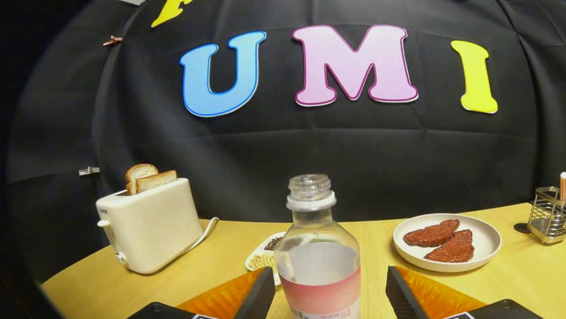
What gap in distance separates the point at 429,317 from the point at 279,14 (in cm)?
81.3

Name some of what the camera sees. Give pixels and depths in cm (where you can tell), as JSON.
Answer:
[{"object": "wire holder", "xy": [551, 215]}, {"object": "clear plastic bottle", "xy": [319, 266]}, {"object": "small white dish", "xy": [263, 255], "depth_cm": 30.0}, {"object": "white plate", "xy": [447, 242], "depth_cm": 27.5}, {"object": "cream toaster", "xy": [149, 233], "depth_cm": 32.6}]

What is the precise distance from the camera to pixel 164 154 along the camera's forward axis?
2.331ft

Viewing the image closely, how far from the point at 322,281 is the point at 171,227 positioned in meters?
0.372

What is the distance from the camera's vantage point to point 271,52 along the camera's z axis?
1.937ft

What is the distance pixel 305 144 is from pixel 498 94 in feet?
2.129

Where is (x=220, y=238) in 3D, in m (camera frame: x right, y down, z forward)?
(-0.144, 0.190, 0.449)

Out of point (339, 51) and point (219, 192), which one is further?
point (219, 192)

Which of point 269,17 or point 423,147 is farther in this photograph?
point 269,17

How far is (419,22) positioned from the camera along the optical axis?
477 millimetres

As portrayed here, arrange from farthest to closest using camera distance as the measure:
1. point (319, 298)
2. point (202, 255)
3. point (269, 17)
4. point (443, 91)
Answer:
point (269, 17) > point (443, 91) > point (202, 255) > point (319, 298)

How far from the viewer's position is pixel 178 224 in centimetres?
40.2

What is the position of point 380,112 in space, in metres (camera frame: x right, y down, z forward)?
(0.247, -0.146, 0.531)

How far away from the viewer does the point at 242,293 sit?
103 millimetres

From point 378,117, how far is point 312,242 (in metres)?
0.510

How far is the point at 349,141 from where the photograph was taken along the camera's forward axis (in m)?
0.556

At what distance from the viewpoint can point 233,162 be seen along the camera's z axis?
0.642 metres

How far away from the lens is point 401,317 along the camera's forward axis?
78mm
